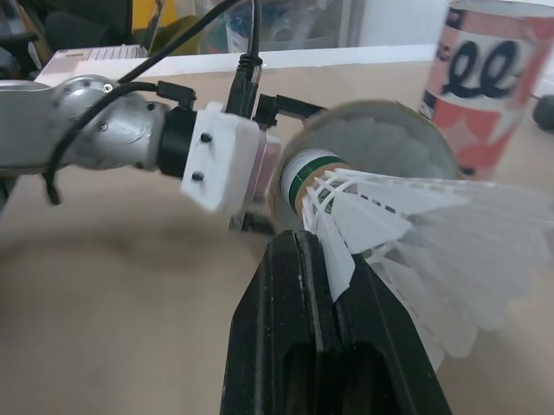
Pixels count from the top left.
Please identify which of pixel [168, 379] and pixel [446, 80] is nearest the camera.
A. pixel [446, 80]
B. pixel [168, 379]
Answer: B.
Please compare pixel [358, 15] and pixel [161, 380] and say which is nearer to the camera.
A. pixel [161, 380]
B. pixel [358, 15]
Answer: A.
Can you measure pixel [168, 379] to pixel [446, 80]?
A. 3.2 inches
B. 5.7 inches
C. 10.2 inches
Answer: C.
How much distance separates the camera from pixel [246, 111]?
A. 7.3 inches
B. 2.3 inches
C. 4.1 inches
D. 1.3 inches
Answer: A.
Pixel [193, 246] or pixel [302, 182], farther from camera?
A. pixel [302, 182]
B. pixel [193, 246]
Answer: B.
